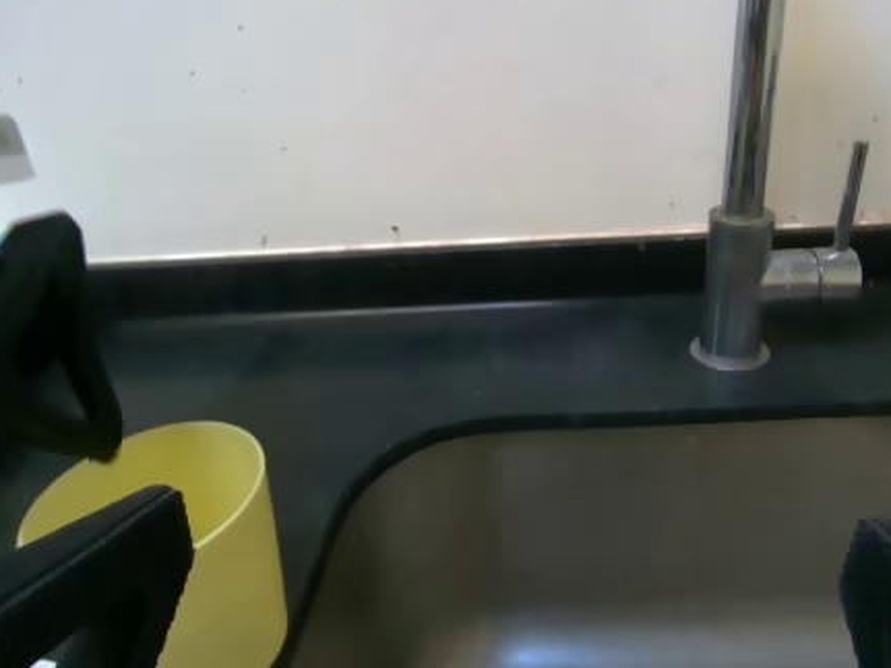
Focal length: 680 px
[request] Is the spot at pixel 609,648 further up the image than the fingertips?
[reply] No.
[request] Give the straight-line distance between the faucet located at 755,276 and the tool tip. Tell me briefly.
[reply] 30.4 cm away.
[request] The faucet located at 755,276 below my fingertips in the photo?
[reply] No.
